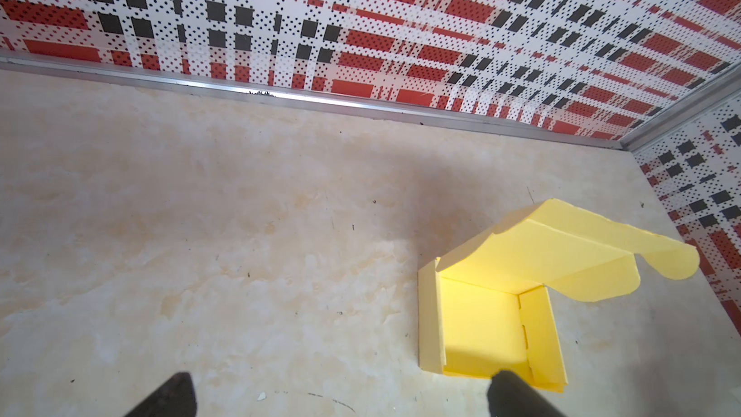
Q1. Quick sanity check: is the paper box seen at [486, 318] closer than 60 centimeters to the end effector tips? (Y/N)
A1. Y

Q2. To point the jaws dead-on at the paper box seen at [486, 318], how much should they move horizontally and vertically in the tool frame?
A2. right: 17.8 centimeters / down: 18.4 centimeters

